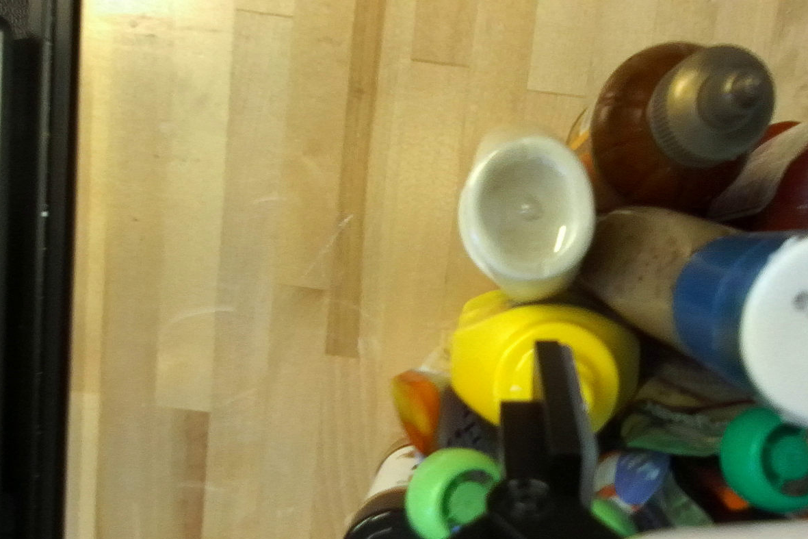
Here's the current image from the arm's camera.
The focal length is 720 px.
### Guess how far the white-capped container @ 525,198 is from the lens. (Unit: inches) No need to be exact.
9 in

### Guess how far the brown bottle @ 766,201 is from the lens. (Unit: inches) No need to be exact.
10 in

